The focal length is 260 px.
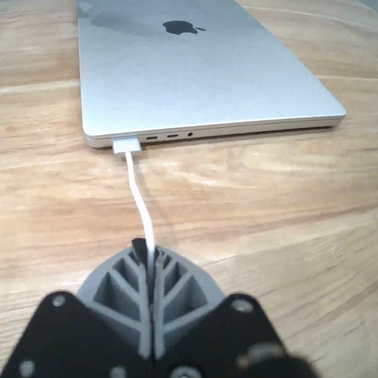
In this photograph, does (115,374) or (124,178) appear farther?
(124,178)

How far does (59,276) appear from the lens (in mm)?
125

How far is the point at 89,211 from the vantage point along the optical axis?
14.8 cm

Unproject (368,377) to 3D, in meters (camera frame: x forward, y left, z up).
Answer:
(0.124, -0.099, -0.101)

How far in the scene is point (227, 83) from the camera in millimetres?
217

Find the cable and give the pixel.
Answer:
[137, 199]

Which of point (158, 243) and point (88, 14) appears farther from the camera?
point (88, 14)

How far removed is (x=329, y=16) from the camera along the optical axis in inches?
17.66

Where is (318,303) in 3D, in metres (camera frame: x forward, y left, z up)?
(0.144, -0.072, -0.063)

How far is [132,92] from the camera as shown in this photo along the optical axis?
19.2 cm

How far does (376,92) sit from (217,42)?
0.667 ft

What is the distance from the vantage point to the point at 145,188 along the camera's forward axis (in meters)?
0.17

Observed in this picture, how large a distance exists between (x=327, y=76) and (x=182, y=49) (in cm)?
17.4

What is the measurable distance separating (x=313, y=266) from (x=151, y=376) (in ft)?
0.43

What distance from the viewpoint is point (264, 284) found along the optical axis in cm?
14.5

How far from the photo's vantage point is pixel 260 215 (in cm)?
16.9

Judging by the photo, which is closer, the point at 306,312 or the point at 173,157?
the point at 306,312

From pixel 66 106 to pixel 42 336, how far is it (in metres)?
0.18
